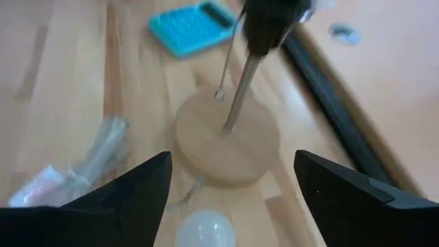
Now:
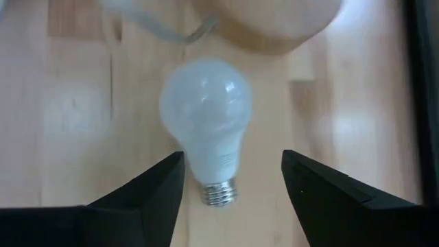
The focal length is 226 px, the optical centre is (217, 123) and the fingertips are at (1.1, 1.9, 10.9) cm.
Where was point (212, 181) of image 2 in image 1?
out of view
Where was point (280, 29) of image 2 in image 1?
[244, 175]
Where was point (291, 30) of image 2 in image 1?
[250, 174]
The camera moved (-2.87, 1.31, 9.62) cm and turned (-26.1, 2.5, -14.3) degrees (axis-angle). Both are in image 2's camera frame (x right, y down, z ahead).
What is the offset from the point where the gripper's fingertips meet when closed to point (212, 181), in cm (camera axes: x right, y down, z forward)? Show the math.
Same point in image 1: out of view, so can't triangulate
Depth ~ 14.6 cm
Right of the camera = (x - centre x) * depth / focal length = (212 - 217) * 14.6 / 226 = -0.3 cm
Down from the camera = (y - centre y) * depth / focal length = (181 - 123) * 14.6 / 226 = 3.7 cm
Offset = (right, down, depth) - fingertips = (-0.3, 3.7, 14.6) - (1.1, 1.9, 10.9) = (-1.4, 1.8, 3.7) cm
Between the fingers? no
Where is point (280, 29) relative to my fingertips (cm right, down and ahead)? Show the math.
Same point in image 1: (244, 175)
Lens distortion: small
Without the rotation = (244, 175) rotated by (26.1, -2.5, 14.3) degrees = (233, 75)
Shift in x = 233 - 280 = -47 px
Pixels from centre = 233 - 217 = 16 px
Depth = (focal length * move right - pixels from centre * move ahead) / shift = (226 * (-2.87) - 16 * 9.62) / (-47) = (-648.62 - 153.92) / (-47) = -802.54 / (-47) = 17.1 cm
Right of the camera ~ 4.9 cm
Down from the camera ~ -7.2 cm
Offset = (right, down, depth) - fingertips = (4.9, -7.2, 17.1) - (1.1, 1.9, 10.9) = (3.8, -9.1, 6.2) cm
Between the fingers? no
